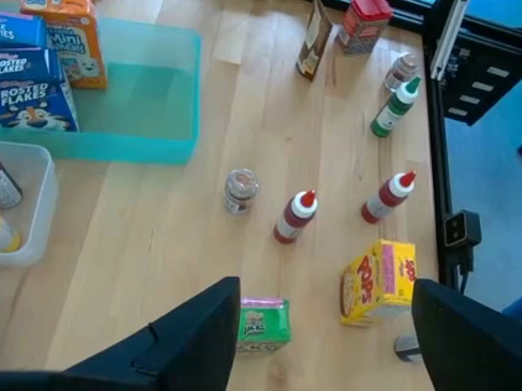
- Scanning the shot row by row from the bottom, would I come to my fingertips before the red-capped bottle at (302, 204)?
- yes
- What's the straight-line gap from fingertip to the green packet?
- 0.264 m
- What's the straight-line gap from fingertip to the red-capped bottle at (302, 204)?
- 0.344 m
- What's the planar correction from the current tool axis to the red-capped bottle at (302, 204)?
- right: 0.004 m; down: 0.077 m
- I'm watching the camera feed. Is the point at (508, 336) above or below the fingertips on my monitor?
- below
